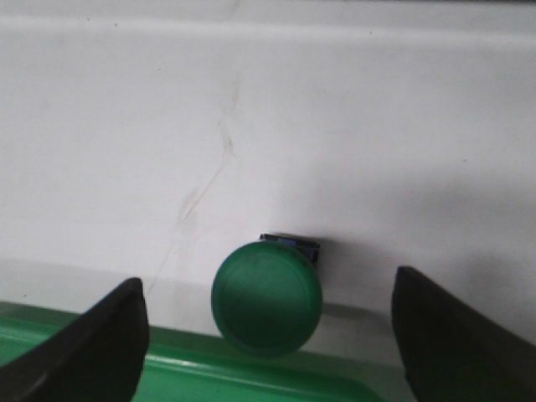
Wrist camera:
> Could you tell me whether the green button @ (266, 292) would fit into a gap 3 inches wide? Format: JSON
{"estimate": true}
> At what distance from the camera does the green button @ (266, 292) appear? Measure in inches. Format: JSON
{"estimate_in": 6}
